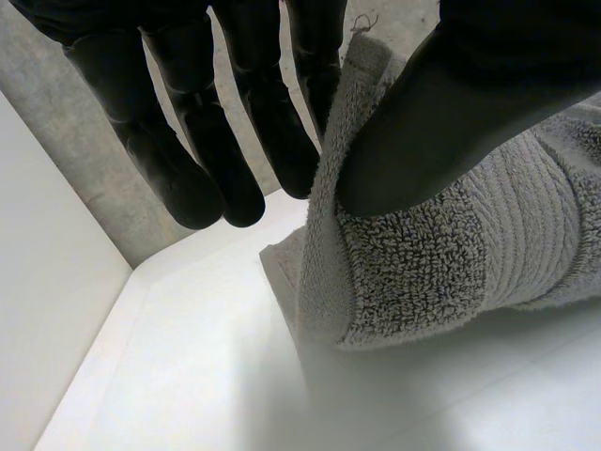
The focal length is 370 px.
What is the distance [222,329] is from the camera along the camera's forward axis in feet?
1.11

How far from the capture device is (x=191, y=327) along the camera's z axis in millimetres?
367

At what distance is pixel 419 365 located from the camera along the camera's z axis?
20.4 centimetres

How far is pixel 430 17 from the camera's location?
25.02 inches

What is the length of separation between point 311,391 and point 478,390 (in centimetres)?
9.5

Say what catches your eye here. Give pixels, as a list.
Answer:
- cloth [442, 255]

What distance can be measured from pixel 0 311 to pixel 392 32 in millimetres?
677

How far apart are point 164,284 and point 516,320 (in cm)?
44.1

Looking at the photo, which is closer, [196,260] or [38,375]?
[38,375]

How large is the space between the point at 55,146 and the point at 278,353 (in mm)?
552

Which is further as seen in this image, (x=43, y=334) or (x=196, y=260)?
(x=196, y=260)

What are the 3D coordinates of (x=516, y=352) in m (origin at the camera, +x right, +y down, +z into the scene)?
(0.108, 0.062, 0.183)

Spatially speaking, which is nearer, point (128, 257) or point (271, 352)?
point (271, 352)

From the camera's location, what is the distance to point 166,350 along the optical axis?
0.35 m

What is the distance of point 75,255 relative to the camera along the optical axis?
0.52 metres

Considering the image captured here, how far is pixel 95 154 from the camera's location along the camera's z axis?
2.002 feet

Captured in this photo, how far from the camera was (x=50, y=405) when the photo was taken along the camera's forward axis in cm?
35.7

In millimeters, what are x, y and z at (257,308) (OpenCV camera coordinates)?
(-40, 73, 339)
